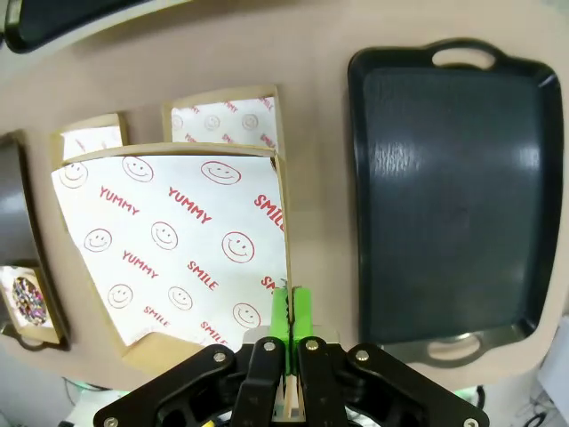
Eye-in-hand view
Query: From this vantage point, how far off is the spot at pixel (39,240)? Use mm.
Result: 418mm
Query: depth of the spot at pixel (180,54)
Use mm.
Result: 339mm
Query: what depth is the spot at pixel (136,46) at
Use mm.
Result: 339mm
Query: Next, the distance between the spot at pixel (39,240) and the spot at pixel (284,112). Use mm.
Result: 433mm
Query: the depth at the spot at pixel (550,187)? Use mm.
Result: 325mm
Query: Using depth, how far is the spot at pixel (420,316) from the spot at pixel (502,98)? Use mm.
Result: 303mm
